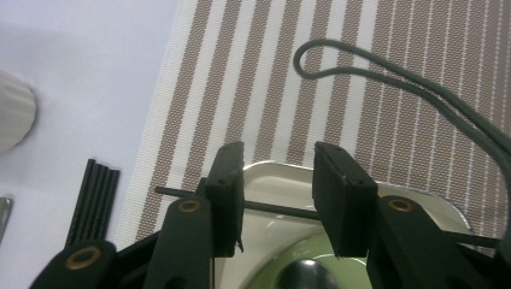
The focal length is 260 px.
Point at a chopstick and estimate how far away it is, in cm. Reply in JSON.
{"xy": [94, 201], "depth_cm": 18.3}
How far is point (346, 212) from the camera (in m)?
0.07
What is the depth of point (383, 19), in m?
0.19
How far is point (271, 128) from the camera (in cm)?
18.5
